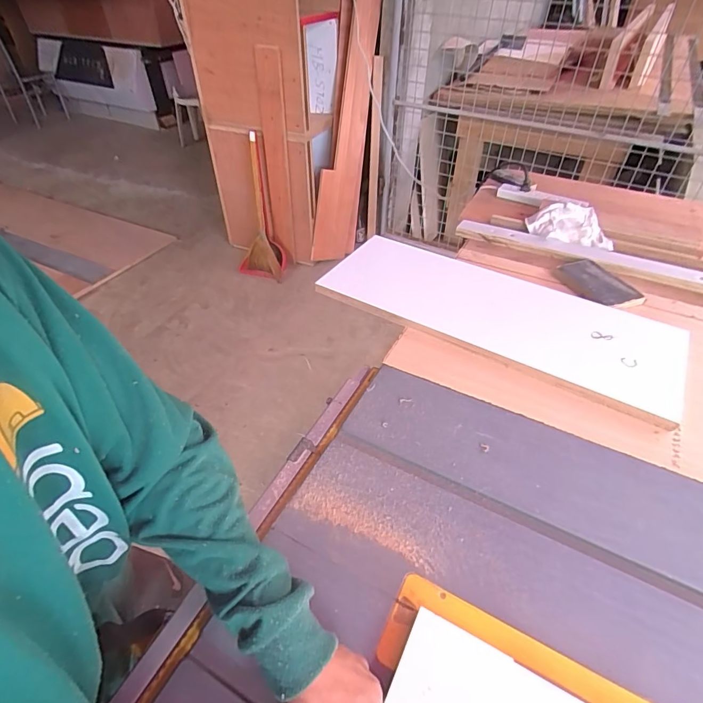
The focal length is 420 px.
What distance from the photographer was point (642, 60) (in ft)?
6.148

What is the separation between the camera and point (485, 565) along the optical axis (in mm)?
492

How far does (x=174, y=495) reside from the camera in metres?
0.364

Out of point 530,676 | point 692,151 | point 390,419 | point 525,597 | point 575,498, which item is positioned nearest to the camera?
point 530,676

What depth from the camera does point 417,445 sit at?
60.9 cm

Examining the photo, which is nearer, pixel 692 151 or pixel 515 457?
pixel 515 457

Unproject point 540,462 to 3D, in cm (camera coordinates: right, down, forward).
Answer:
(26.3, 15.5, 58.9)

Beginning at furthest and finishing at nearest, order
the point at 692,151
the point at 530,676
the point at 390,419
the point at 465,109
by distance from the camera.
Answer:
the point at 465,109 → the point at 692,151 → the point at 390,419 → the point at 530,676

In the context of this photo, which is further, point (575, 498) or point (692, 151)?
point (692, 151)

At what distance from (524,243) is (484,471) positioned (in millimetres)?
650

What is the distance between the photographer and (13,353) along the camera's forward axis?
0.733 ft

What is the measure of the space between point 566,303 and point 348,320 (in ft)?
3.993

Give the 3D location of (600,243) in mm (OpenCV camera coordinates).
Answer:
(596, -258, 1012)

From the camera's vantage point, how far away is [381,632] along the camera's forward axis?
0.441 metres

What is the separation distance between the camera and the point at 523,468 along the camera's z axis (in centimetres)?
58.4

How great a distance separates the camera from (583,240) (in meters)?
1.020

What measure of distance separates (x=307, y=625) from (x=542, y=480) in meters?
0.369

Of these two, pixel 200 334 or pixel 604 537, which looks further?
pixel 200 334

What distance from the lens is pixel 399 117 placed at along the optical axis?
206.9 cm

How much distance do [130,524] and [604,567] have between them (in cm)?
51.2

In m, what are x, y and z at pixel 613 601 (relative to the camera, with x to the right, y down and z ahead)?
(0.287, 0.274, 0.464)

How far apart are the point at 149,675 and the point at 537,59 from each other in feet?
9.298

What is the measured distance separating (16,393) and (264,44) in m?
1.838
